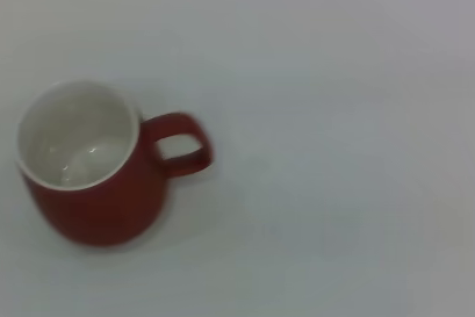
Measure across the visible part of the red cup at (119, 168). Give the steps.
Physical size ≈ 10.4 cm
Edge pixels: (44, 95), (161, 209)
Size in the image = √((161 − 44)² + (209 − 95)²) = 163 px
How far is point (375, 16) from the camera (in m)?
0.526
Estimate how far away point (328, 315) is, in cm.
44.8
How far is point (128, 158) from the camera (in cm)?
40.6
